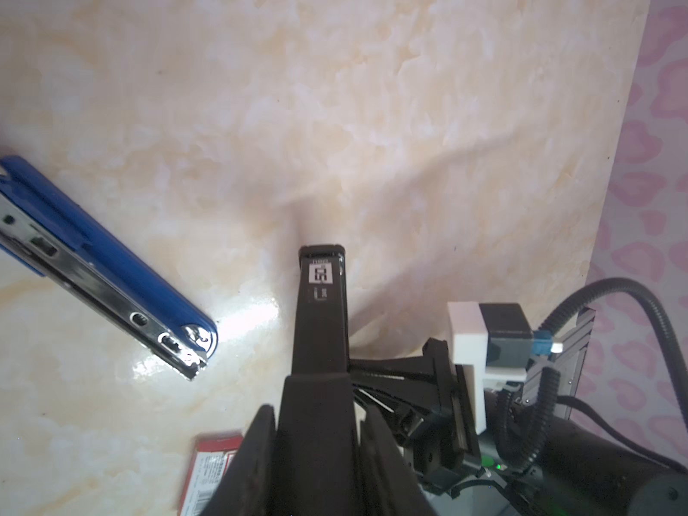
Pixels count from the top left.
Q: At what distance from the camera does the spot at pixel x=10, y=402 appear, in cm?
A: 15 centimeters
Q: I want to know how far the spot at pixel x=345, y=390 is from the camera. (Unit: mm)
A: 87 millimeters
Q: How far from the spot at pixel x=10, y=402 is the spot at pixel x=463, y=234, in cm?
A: 38 centimeters
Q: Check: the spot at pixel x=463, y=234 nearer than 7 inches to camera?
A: nope
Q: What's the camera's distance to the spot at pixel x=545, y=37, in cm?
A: 30 centimeters
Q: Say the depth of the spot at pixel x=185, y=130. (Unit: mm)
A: 163 millimeters
